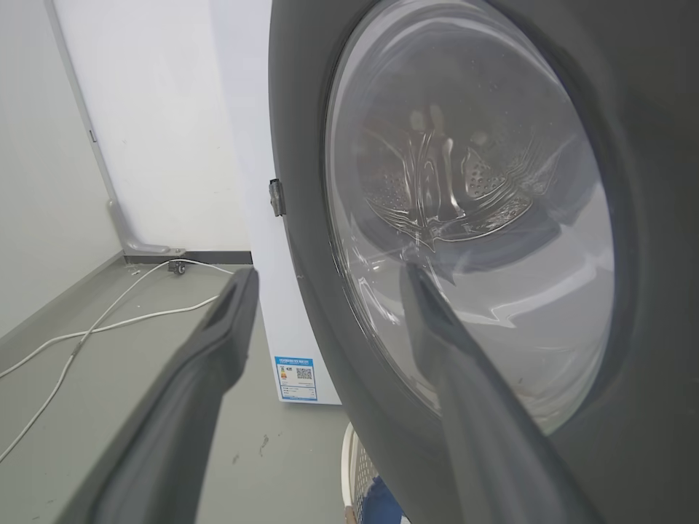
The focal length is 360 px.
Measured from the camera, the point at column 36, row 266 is 89.6 cm away.
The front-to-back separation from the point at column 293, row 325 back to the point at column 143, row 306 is 45.6 cm.
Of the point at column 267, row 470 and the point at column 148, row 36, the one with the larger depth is the point at column 148, row 36.
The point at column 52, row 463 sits 62.3 cm from the camera.
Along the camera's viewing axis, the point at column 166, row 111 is 99.3 cm out.
